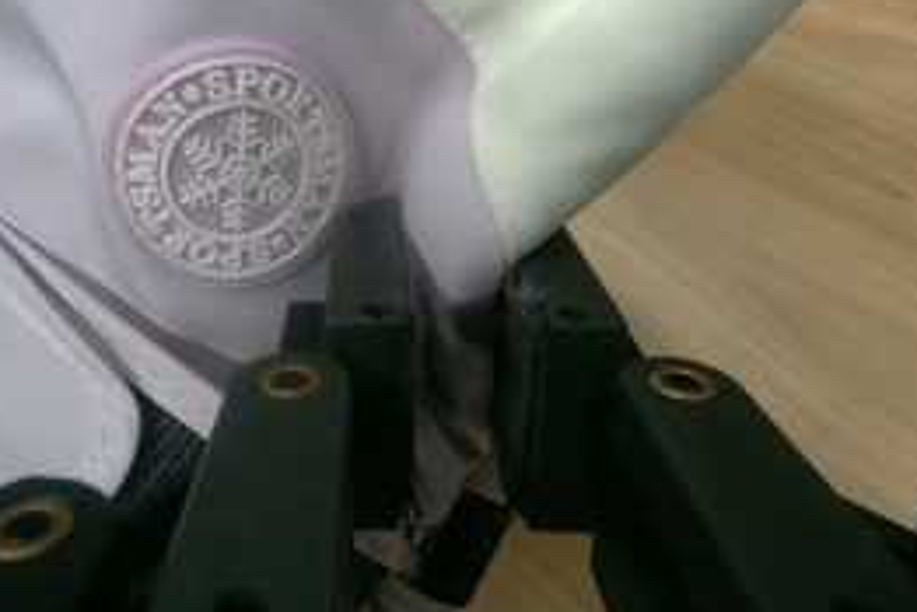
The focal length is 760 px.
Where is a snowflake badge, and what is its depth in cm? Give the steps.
Position in the image: (229, 162)
Endpoints: (151, 249), (314, 85)
Span in the image = sqrt((314 - 151)^2 + (249 - 85)^2) = 231 px
Actual span: about 2.6 cm
Distance from the camera = focal length * actual span / span in the image = 760 * 2.6 / 231 = 8.6 cm
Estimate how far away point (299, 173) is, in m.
0.09
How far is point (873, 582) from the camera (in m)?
0.05
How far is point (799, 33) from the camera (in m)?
0.30
